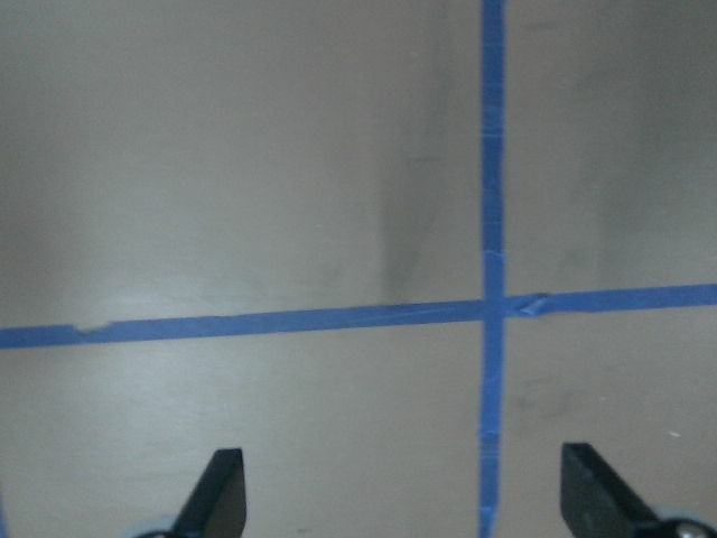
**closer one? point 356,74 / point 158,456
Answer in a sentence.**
Point 356,74 is nearer the lens.

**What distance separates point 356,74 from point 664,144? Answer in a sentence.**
It's about 13.5 cm.

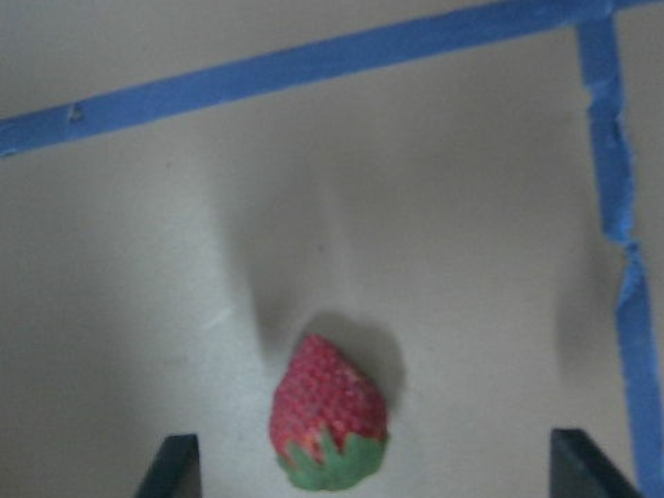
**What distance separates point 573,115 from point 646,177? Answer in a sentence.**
It's about 2.6 cm.

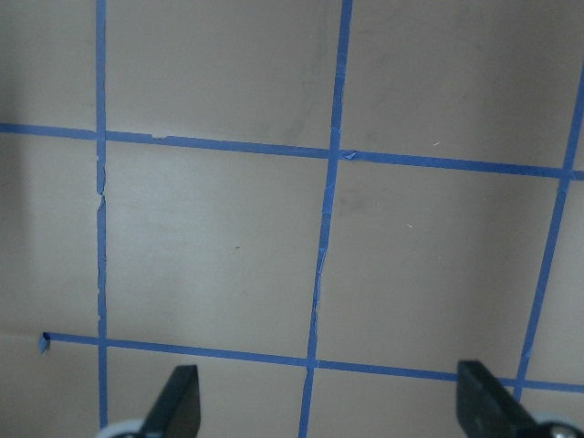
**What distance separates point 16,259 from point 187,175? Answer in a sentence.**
It's about 22.3 cm.

